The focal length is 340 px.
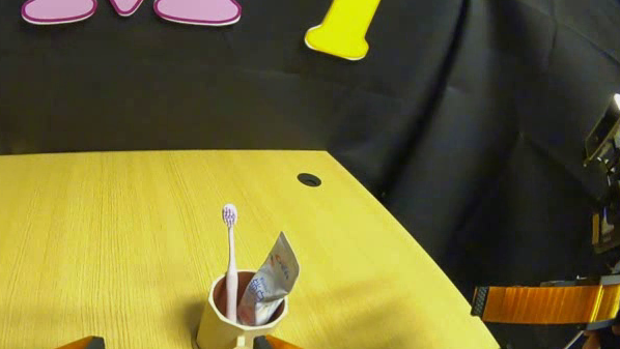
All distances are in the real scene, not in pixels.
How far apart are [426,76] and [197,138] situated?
0.610 metres

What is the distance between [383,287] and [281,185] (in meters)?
0.305

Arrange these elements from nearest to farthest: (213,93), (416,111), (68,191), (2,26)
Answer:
(2,26)
(68,191)
(213,93)
(416,111)

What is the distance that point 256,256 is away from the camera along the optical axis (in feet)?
1.565

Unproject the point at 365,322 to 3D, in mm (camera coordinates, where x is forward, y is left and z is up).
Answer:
(431, -96, -229)

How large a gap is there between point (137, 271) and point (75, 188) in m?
0.232

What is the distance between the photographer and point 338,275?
0.498 m

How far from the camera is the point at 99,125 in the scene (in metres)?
0.527

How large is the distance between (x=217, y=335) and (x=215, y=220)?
0.879 ft

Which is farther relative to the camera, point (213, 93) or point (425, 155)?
point (425, 155)

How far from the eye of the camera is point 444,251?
1013mm

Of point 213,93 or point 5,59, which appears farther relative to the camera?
point 213,93

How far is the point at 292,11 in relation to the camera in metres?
0.559

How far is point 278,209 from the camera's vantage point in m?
0.600

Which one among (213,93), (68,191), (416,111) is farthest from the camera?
(416,111)

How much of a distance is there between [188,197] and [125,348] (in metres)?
0.325

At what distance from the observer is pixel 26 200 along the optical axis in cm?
39.3

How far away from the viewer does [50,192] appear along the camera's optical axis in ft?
1.415

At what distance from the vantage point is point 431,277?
1.880 ft

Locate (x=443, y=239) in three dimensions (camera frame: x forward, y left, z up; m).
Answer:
(0.998, -0.446, -0.215)

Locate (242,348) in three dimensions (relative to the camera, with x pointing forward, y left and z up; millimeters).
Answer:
(241, 45, -166)

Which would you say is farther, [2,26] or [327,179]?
[327,179]

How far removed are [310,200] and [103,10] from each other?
21.30 inches
